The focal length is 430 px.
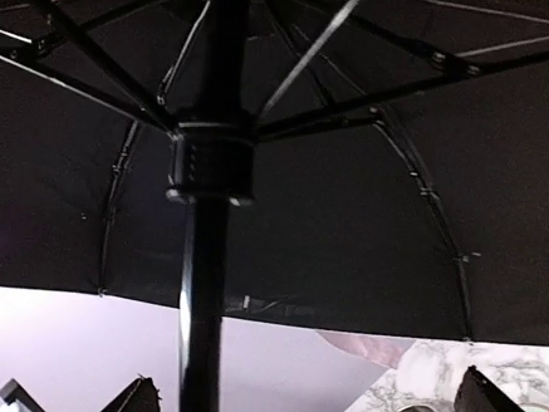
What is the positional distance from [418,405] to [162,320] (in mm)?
435

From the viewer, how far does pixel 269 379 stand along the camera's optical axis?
738mm

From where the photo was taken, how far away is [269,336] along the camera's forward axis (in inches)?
28.99

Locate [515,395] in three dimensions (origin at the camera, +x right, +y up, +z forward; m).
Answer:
(0.313, -0.256, 0.474)

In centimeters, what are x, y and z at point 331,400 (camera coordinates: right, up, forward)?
(10.1, -36.3, 75.0)

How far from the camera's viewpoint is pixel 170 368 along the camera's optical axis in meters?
0.713

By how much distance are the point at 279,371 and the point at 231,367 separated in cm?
8.5

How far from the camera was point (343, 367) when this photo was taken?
2.470 ft

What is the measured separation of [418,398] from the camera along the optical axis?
2.003ft

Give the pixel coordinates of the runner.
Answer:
(211, 167)

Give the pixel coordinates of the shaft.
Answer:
(204, 362)

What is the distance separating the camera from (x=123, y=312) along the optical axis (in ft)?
2.313

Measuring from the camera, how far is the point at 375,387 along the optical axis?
0.716m

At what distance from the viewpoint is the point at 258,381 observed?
0.736 m
